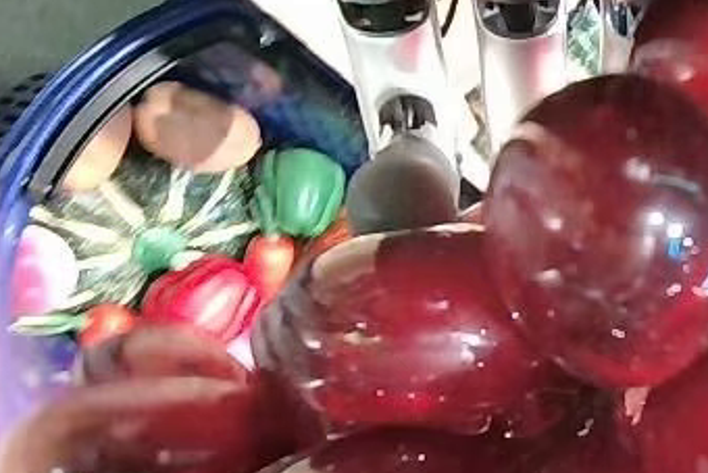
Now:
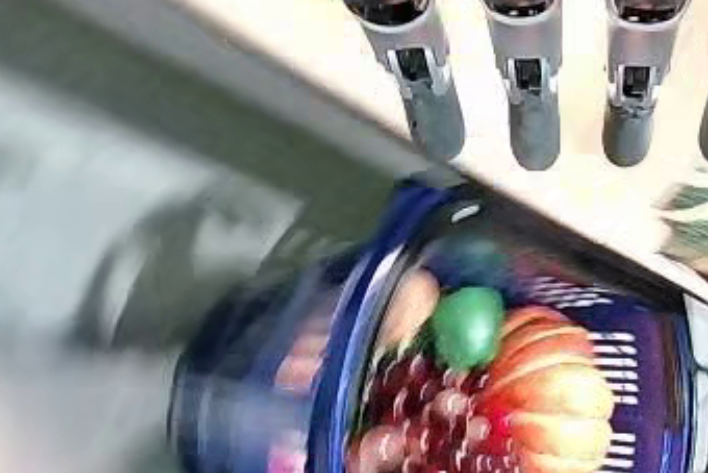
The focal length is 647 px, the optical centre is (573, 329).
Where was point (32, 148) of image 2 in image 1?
out of view
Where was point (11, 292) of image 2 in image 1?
out of view
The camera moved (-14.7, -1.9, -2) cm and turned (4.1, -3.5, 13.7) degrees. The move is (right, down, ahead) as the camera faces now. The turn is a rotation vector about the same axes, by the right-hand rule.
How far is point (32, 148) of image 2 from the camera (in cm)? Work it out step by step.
Match in image 1: out of view, so can't triangulate
Depth by eye: about 54.5 cm
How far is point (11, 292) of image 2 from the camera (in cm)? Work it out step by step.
Match in image 1: out of view, so can't triangulate
Depth by eye: about 54.3 cm
